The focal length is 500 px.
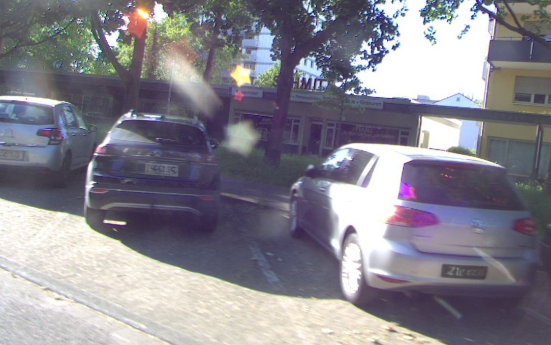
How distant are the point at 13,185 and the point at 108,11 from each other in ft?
19.5

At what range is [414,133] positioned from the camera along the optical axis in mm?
26428

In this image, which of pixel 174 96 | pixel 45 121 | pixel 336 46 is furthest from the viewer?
pixel 174 96

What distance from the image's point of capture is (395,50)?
52.7 ft

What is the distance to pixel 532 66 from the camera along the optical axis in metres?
24.4

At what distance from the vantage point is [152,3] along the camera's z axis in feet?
38.7

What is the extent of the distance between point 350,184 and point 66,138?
6.09m

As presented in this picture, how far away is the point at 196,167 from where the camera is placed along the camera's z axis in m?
6.35

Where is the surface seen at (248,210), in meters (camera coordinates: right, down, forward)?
(-0.47, 0.65, 9.12)

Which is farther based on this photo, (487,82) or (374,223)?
(487,82)

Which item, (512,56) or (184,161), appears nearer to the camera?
(184,161)

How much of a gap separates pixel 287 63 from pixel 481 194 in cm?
1105

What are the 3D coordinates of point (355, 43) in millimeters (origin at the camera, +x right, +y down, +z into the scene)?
(2859, -4405, 17475)

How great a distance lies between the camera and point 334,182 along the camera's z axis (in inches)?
225

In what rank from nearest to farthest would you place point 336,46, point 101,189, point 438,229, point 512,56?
point 438,229, point 101,189, point 336,46, point 512,56

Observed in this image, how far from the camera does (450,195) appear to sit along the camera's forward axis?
14.0 feet

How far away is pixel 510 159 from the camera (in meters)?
25.8

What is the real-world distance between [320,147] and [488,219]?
25.2 meters

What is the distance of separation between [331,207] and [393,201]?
4.10 ft

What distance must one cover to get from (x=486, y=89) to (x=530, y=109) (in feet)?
8.01

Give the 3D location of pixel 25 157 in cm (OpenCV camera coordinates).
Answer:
(-422, -25, 870)

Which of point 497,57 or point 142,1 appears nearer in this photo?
point 142,1

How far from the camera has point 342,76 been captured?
18407 mm
